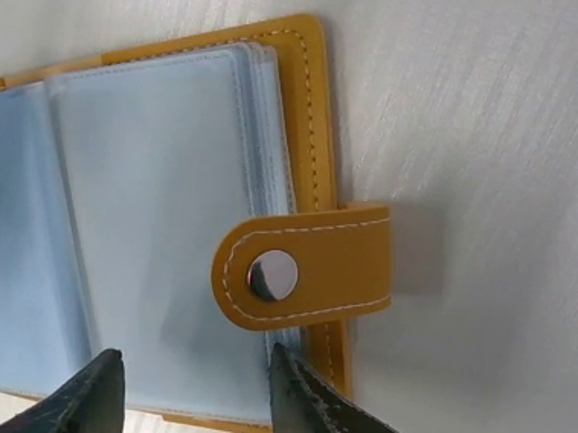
<question>Is the point at (273, 118) nearer the camera than the point at (327, 401), or is it the reverse?
A) the point at (327, 401)
B) the point at (273, 118)</question>
<answer>A</answer>
<question>Q: distance between the point at (327, 401) and the point at (554, 186)?
A) 6.0 cm
B) 4.0 cm</question>
<answer>A</answer>
<question>What's the range from the camera to the point at (482, 81)?
A) 4.6 cm
B) 7.5 cm
C) 12.3 cm</question>
<answer>C</answer>
<question>From where this photo was taken, how far away is the point at (554, 186)?
A) 5.5 cm
B) 8.2 cm
C) 17.8 cm
D) 12.1 cm</question>
<answer>D</answer>
<question>The point at (5, 291) or the point at (534, 90), farther from camera?
A) the point at (5, 291)
B) the point at (534, 90)</question>
<answer>A</answer>
